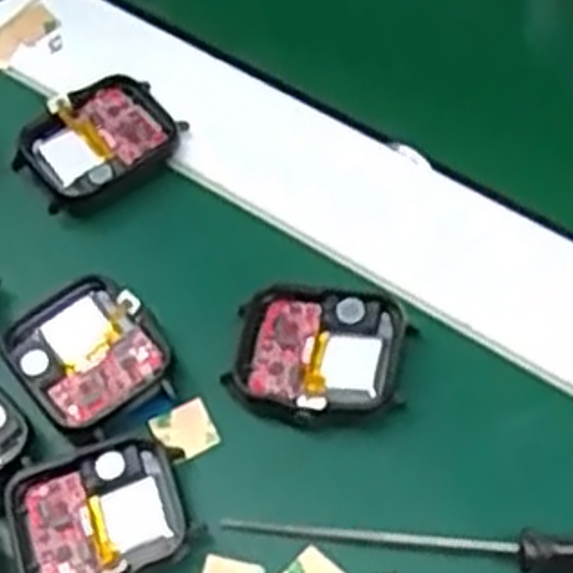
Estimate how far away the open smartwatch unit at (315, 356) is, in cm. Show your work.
Endpoints: (222, 378), (398, 378)
Real size ≈ 4.7 cm
Size in the image = 398 − 222 = 176 px
Focal length ≈ 1190 px
Distance = focal length × real size / size in the image = 1190 × 4.7 / 176 = 31.8 cm
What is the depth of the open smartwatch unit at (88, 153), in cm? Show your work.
Endpoints: (48, 210), (164, 108)
Real size ≈ 4.7 cm
Size in the image = √((164 − 48)² + (210 − 108)²) = 154 px
Distance = focal length × real size / size in the image = 1190 × 4.7 / 154 = 36.3 cm
